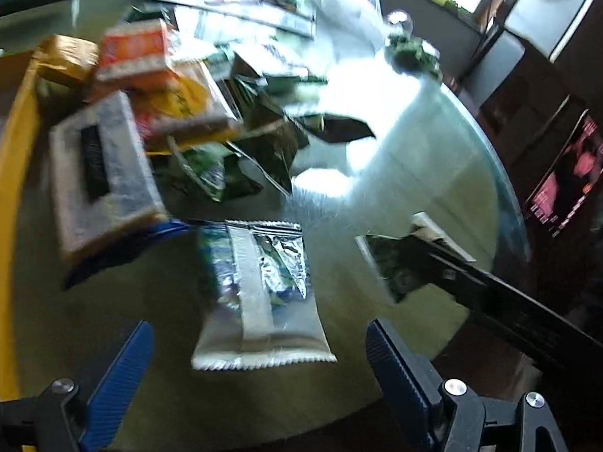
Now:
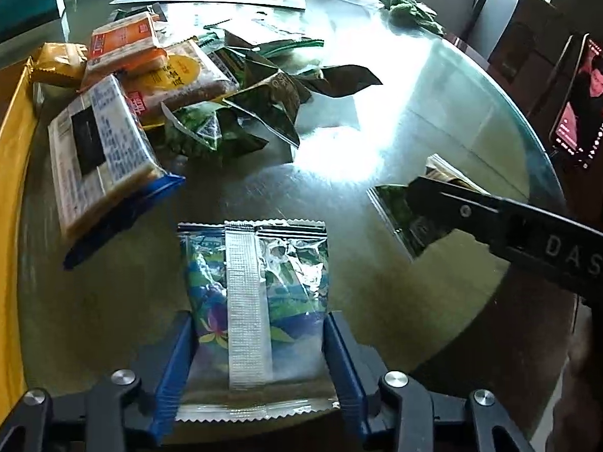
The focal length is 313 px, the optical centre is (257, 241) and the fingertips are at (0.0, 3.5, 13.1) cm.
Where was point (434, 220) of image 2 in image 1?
[418, 274]
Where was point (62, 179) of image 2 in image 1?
[66, 196]
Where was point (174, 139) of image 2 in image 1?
[178, 177]
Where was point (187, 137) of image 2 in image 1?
[192, 181]
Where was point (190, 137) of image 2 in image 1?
[195, 181]
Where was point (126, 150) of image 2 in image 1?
[132, 185]
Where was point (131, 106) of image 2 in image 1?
[139, 131]
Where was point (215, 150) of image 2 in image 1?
[217, 199]
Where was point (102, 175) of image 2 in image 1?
[106, 207]
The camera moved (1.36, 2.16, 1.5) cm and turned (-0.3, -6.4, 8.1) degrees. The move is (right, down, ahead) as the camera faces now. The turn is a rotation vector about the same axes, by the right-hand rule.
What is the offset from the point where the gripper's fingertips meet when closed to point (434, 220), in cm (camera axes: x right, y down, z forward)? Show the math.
Match in image 1: (418, 274)
Lens distortion: too large to triangulate
Estimated depth ≈ 13.5 cm
Right of the camera ≈ 8.6 cm
Down from the camera ≈ -1.0 cm
Offset = (right, down, depth) - fingertips = (8.6, -1.0, 13.5) - (0.0, 3.5, 13.1) = (8.6, -4.5, 0.4) cm
Between the fingers? no
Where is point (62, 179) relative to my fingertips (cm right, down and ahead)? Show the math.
Match in image 1: (66, 196)
Lens distortion: too large to triangulate
Estimated depth ≈ 13.5 cm
Right of the camera ≈ -10.0 cm
Down from the camera ≈ -3.2 cm
Offset = (right, down, depth) - fingertips = (-10.0, -3.2, 13.5) - (0.0, 3.5, 13.1) = (-10.0, -6.7, 0.4) cm
Between the fingers? no
